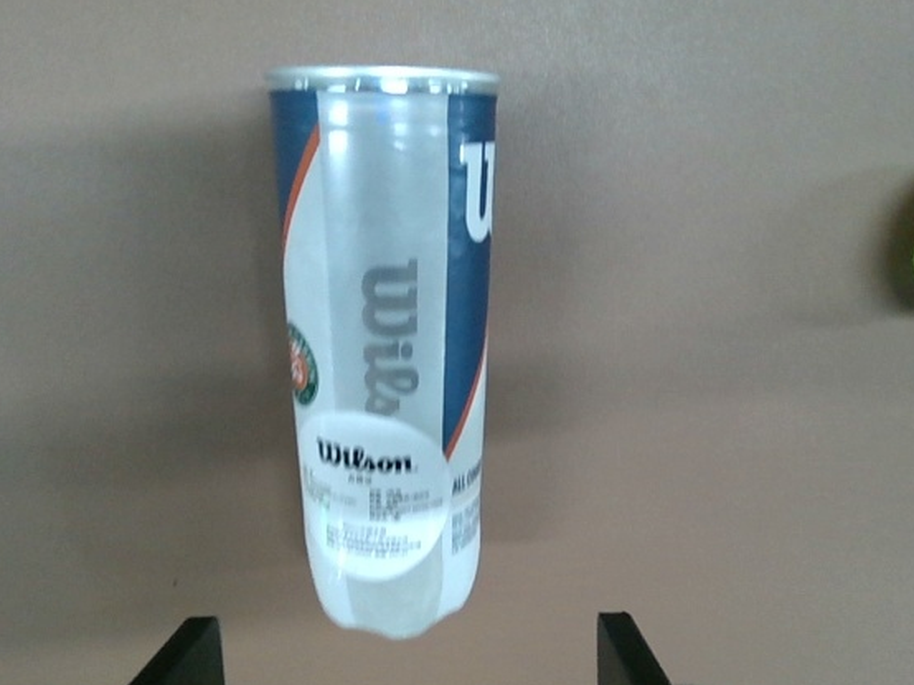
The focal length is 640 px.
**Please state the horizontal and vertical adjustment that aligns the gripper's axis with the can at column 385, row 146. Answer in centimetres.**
0.8 to the left, 12.7 up

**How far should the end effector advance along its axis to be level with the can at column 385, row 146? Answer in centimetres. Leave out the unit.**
3.1

